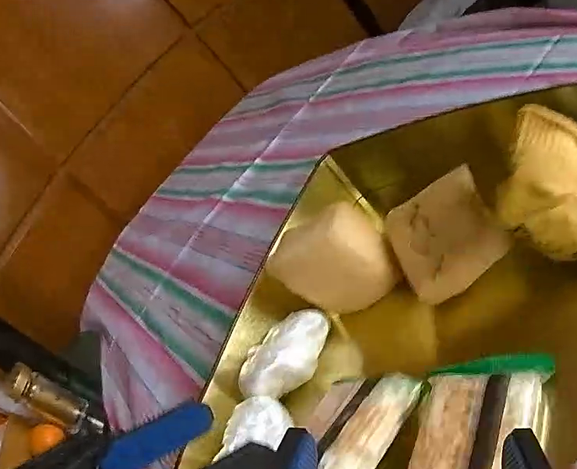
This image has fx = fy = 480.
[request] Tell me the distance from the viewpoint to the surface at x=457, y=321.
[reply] Close to 25.0cm.
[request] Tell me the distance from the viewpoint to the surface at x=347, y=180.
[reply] Close to 38.0cm.
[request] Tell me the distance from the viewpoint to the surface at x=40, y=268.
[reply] Close to 84.6cm.
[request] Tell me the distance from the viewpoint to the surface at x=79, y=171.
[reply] Close to 87.4cm.
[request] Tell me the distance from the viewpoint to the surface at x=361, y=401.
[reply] Close to 22.0cm.
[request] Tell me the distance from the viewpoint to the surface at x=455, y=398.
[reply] Close to 18.8cm.
